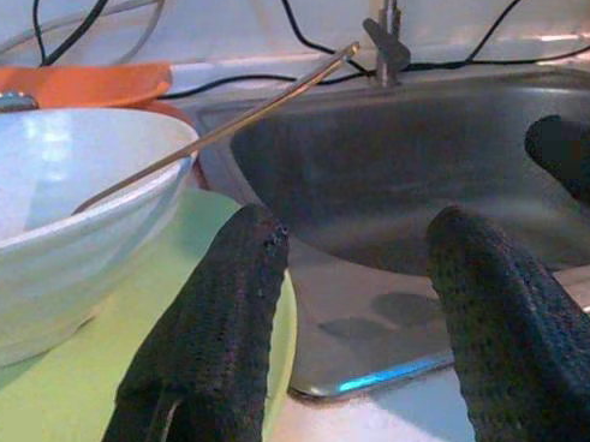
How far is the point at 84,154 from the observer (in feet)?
0.734

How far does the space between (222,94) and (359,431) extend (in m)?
0.462

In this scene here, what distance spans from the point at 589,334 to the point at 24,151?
23.2cm

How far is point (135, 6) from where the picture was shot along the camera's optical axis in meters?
0.483

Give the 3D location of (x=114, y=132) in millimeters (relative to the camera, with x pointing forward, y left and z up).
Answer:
(226, 83, 41)

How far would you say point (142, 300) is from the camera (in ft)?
0.665

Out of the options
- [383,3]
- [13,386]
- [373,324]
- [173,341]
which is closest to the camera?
[173,341]

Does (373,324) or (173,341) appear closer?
(173,341)

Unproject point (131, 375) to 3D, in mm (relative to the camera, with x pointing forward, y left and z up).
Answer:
(66, 21, -20)

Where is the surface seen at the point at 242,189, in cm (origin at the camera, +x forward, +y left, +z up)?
(33.3, 3.6, 2.2)

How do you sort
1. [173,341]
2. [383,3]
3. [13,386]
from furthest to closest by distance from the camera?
[383,3] > [13,386] > [173,341]

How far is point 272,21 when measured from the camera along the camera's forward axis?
555 millimetres

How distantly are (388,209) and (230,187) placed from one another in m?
0.311

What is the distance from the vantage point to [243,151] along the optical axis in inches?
17.84

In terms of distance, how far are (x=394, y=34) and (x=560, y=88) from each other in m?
0.223

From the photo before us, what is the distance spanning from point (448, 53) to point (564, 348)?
666 mm

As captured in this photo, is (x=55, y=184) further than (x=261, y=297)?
Yes

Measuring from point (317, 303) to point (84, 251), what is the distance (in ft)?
0.340

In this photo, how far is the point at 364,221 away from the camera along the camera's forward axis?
23.17 inches

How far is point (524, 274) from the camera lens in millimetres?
72

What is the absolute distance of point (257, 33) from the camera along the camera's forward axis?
0.558 m

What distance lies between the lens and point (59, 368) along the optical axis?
0.171 meters
